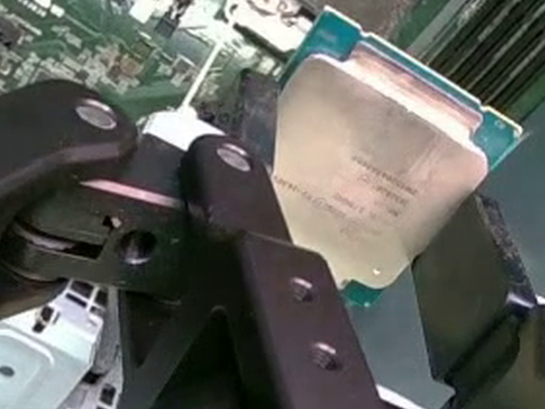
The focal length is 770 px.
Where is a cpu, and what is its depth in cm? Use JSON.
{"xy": [377, 175], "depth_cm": 14.7}
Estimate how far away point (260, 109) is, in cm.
13.3
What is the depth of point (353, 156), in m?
0.14
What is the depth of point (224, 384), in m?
0.08
